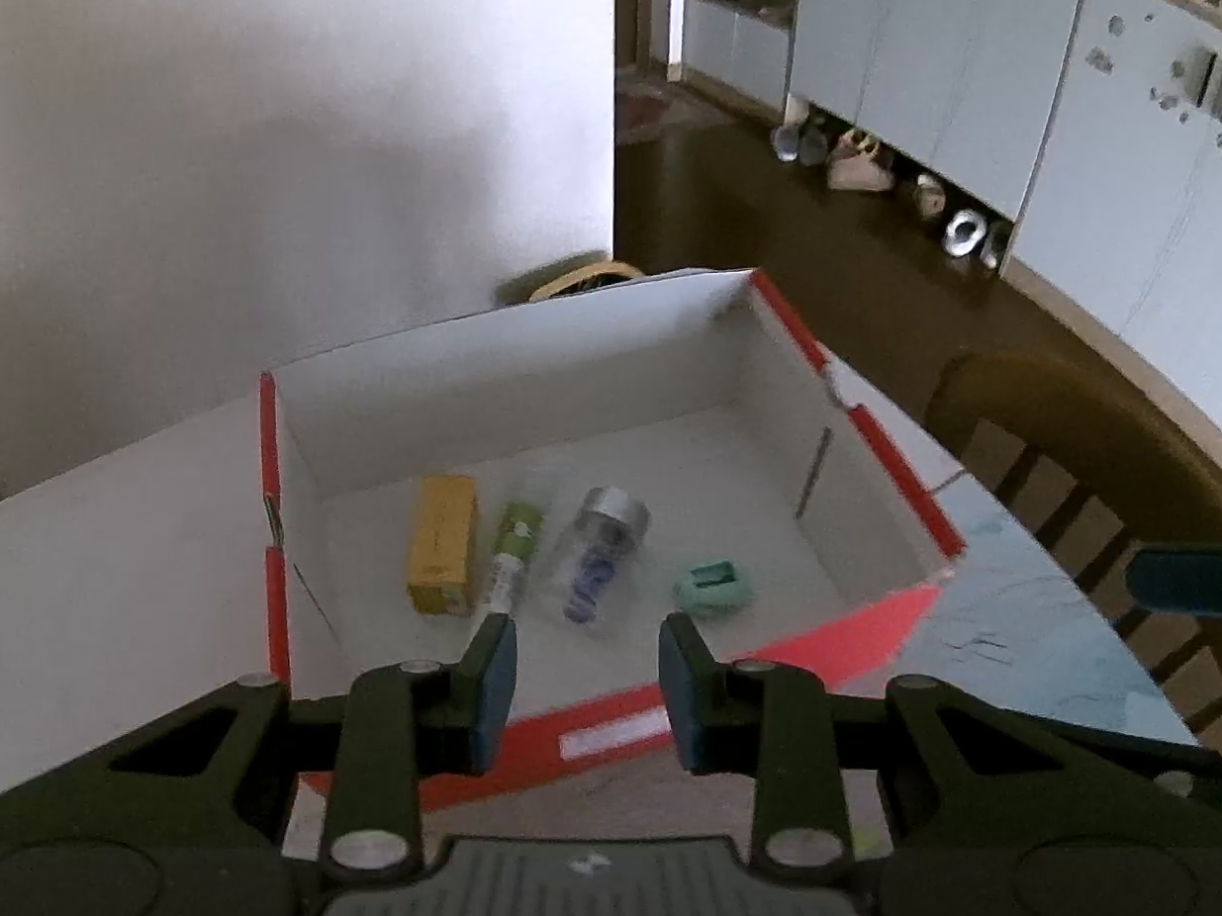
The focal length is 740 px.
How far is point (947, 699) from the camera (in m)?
0.09
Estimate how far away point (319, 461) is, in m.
0.39
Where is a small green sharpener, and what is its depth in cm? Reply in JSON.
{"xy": [712, 590], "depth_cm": 35.5}
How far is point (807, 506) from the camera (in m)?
0.39
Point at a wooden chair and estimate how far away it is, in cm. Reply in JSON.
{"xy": [1081, 449], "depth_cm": 45.7}
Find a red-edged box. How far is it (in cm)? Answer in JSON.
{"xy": [854, 627], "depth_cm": 26.4}
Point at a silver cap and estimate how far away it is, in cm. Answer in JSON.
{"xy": [615, 509], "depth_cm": 36.7}
